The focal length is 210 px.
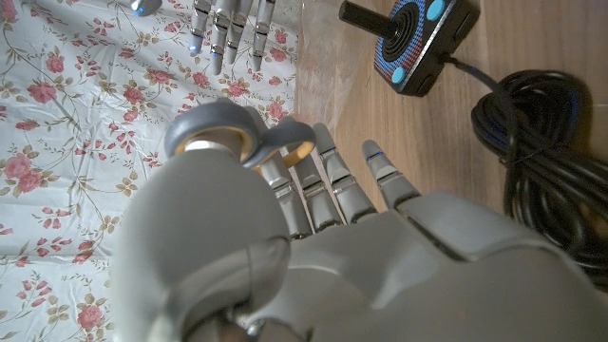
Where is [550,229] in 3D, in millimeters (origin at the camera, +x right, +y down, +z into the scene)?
(144, 28, 121)

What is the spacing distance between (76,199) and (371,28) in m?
0.81

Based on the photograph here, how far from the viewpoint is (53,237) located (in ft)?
1.87

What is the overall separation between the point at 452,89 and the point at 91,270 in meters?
0.86

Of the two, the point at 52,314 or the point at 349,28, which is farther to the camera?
the point at 52,314

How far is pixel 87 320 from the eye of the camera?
1.806 feet

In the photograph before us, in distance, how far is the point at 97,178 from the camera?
24.18 inches

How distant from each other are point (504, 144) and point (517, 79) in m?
0.05

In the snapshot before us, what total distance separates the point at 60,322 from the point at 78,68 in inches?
25.57

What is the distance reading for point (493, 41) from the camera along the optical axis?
0.18 m

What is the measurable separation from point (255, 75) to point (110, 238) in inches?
26.64

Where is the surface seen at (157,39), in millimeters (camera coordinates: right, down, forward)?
(-500, -443, 748)

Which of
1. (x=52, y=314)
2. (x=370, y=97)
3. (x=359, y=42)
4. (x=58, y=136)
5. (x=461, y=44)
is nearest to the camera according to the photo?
(x=461, y=44)

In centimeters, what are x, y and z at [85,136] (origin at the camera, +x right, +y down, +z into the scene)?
(-62.6, -10.8, 62.3)

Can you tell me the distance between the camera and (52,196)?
0.58m

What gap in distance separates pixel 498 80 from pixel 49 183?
3.089ft

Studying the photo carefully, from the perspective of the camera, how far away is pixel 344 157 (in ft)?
1.32

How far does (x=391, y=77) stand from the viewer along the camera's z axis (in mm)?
248

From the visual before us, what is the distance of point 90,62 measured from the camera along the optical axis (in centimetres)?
65.3

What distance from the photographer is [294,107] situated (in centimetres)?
81.2

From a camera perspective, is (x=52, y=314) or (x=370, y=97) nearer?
(x=370, y=97)

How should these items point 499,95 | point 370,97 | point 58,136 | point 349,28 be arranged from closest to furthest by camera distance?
point 499,95
point 370,97
point 349,28
point 58,136

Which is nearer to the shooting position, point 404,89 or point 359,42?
point 404,89
